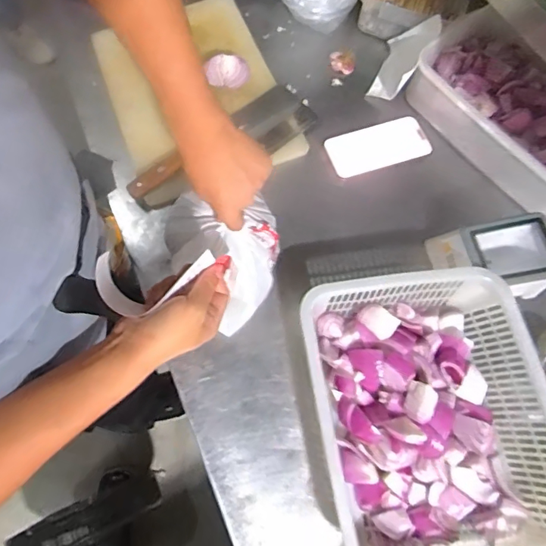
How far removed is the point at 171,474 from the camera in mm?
1332

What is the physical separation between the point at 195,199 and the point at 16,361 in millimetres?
303

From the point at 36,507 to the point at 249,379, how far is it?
889mm

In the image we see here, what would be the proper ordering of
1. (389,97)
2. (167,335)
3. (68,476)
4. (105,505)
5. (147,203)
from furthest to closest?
1. (68,476)
2. (105,505)
3. (389,97)
4. (147,203)
5. (167,335)

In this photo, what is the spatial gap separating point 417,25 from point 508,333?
1.577ft

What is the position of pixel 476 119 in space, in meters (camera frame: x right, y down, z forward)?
(0.286, -0.227, 0.713)

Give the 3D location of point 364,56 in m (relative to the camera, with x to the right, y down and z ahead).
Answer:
(0.166, -0.403, 0.860)

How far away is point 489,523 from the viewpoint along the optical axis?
0.63 metres

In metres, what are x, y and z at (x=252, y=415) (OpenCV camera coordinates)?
(-0.033, 0.177, 0.663)

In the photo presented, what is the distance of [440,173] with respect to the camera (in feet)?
2.57

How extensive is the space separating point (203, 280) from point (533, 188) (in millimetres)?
500

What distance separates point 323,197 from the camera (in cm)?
75.5

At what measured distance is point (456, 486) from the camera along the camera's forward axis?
2.110 ft

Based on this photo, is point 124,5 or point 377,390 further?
point 377,390

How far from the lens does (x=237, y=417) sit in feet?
2.17

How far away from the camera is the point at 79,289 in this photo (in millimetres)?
432

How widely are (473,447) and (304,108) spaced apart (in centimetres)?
51.7

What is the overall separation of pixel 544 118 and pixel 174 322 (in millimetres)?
633

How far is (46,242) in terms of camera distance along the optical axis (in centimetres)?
34.3

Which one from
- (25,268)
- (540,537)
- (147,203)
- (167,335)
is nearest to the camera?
(25,268)

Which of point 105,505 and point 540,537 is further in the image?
point 105,505

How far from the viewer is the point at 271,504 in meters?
0.65

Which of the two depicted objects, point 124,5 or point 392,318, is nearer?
point 124,5
